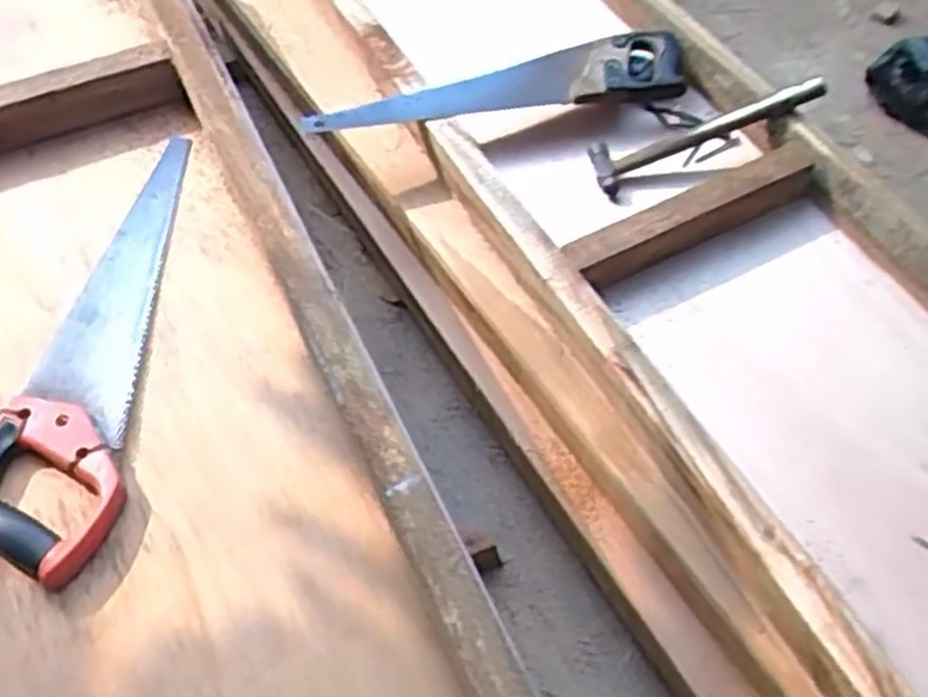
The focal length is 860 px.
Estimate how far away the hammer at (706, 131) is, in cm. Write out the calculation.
Edge pixels: (601, 190), (822, 77)
True span across the line of sight ~ 29.5 cm
Apparent span = sqrt((822 - 601)**2 + (190 - 77)**2) = 248 px
Distance = focal length * true span / apparent span = 860 * 29.5 / 248 = 102.3 cm
